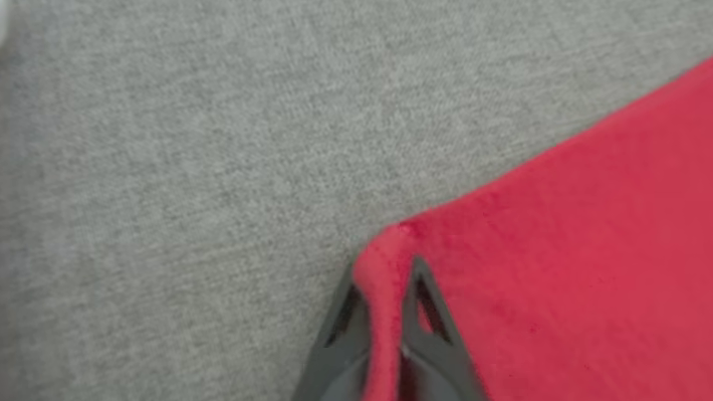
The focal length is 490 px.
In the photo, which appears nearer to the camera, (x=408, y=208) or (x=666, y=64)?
(x=408, y=208)

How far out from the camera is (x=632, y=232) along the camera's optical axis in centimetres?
10.7

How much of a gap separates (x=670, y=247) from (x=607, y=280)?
0.76 inches

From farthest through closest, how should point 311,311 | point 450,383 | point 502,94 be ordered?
point 502,94, point 311,311, point 450,383

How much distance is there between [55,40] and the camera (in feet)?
0.36

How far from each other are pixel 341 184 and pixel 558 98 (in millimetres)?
60

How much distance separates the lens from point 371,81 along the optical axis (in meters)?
0.12

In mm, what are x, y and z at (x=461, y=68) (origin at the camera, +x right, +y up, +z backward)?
(26, 32, -120)

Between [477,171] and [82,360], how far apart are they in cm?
8.6

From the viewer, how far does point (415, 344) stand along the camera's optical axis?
0.08m

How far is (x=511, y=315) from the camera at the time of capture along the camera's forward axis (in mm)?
97

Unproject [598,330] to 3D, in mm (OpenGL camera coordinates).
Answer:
(51, -27, -98)

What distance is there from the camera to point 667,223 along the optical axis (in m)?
0.11

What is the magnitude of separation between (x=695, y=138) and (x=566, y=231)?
0.153ft

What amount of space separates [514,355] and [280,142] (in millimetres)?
65

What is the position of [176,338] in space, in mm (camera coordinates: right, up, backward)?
(-32, -25, -90)

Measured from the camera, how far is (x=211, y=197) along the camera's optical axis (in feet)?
0.33

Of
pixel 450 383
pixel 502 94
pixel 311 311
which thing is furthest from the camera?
pixel 502 94

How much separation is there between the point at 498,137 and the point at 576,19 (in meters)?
0.05

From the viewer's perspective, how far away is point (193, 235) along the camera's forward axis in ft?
0.32

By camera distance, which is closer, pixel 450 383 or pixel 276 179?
pixel 450 383

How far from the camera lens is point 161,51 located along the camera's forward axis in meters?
0.11
